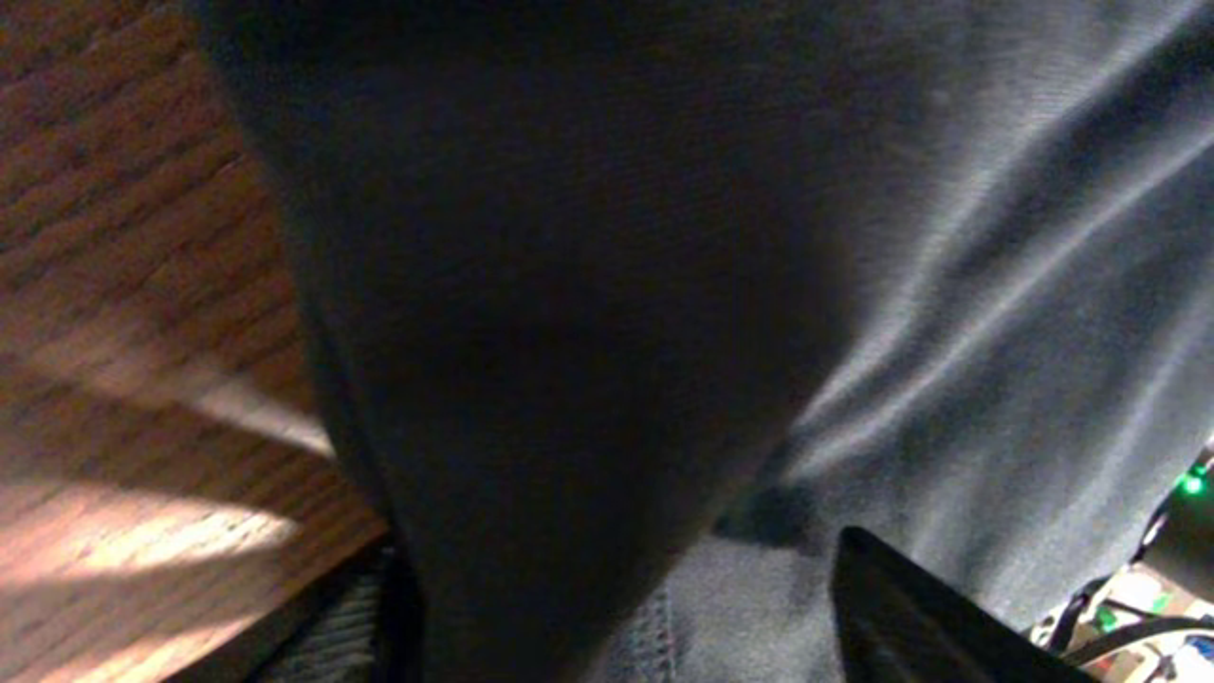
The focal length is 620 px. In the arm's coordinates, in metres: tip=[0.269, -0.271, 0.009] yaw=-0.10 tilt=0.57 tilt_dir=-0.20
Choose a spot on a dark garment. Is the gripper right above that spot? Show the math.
Dark garment: pixel (752, 262)
Spot straight below the gripper: (605, 558)
Offset right in the image ~ 0.028 m
Offset up in the image ~ 0.042 m
Image right, in the arm's axes = (cos(yaw), sin(yaw)) = (cos(-0.10), sin(-0.10)) = (0.995, -0.100)
Image up, in the arm's axes = (-sin(yaw), cos(yaw)) = (0.100, 0.995)
Move = offset right * image right + offset up * image up = 0.028 * (0.995, -0.100) + 0.042 * (0.100, 0.995) = (0.032, 0.039) m
Goal = tip + move = (0.269, -0.271) + (0.032, 0.039) = (0.301, -0.232) m
Distance to move = sqrt(0.032**2 + 0.039**2) = 0.050 m
Lined up (within 0.02 m)? 0.050 >= 0.02, so no
